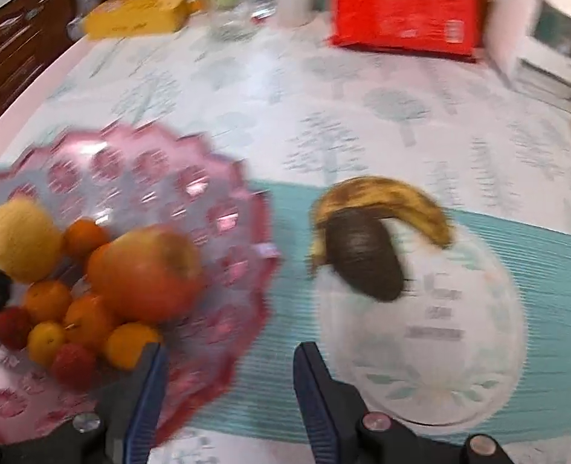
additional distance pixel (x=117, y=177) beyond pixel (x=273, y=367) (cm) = 4.9
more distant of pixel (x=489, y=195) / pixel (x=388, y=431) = pixel (x=489, y=195)
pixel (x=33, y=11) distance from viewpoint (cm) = 111.3
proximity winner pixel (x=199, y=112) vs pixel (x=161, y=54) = pixel (x=199, y=112)
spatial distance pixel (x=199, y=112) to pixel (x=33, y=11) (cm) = 144.4
